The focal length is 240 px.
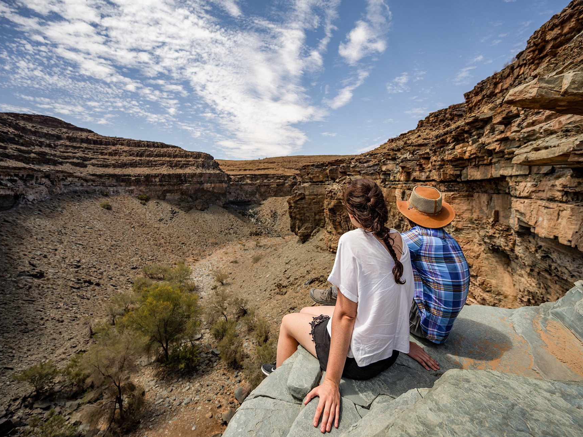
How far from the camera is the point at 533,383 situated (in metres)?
1.15

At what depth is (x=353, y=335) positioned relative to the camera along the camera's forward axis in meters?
1.84

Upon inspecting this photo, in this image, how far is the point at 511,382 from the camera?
115cm

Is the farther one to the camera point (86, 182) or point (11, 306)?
point (86, 182)

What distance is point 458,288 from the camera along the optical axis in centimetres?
214

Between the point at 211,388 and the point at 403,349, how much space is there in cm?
828

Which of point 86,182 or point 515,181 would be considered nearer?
point 515,181

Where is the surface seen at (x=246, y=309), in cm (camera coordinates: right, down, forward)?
(-214, 450, 1223)

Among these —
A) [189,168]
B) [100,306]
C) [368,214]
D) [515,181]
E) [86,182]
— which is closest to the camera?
[368,214]

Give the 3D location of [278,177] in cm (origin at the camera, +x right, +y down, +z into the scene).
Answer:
(-202, -696, 4155)

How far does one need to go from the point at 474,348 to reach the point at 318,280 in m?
9.06

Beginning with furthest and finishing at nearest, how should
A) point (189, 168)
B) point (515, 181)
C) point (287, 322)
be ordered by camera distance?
point (189, 168) → point (515, 181) → point (287, 322)

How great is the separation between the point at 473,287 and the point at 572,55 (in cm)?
558

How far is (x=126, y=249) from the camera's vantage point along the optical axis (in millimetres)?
21150

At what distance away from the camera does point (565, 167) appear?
3.56m

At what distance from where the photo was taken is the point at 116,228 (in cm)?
2369

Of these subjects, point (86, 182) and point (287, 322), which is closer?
point (287, 322)

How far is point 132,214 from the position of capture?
2771 centimetres

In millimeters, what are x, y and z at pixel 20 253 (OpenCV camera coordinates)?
(-15417, 1978, 14975)

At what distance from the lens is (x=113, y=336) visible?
925 cm

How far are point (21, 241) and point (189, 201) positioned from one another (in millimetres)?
19284

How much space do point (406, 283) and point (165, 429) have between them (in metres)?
8.33

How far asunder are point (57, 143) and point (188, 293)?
105ft
